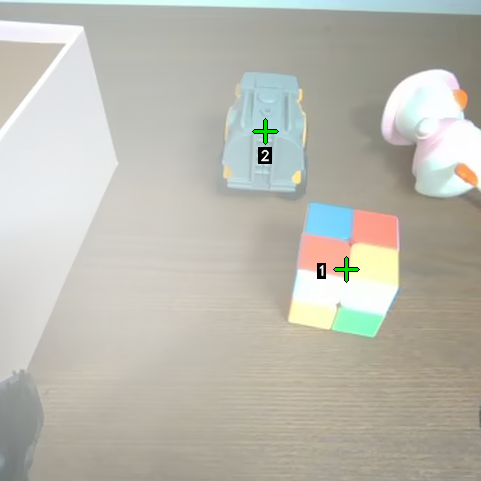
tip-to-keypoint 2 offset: 0.8 cm to the right / 2.1 cm up / 19.2 cm forward
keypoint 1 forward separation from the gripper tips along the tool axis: 11.3 cm
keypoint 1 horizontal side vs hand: Right
